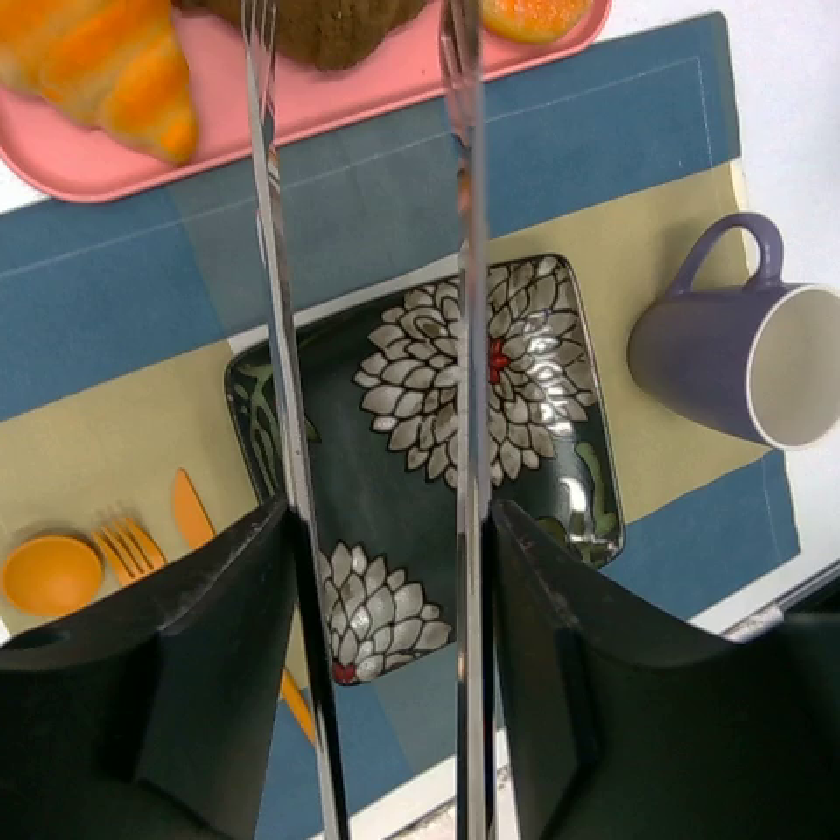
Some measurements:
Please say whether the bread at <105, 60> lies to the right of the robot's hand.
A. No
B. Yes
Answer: A
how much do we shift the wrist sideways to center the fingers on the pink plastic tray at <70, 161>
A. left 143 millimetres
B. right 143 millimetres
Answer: A
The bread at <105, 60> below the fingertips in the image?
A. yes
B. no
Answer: B
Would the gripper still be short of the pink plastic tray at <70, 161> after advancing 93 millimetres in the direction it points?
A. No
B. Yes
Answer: B
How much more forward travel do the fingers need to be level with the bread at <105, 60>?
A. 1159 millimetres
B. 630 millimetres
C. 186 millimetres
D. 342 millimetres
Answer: C
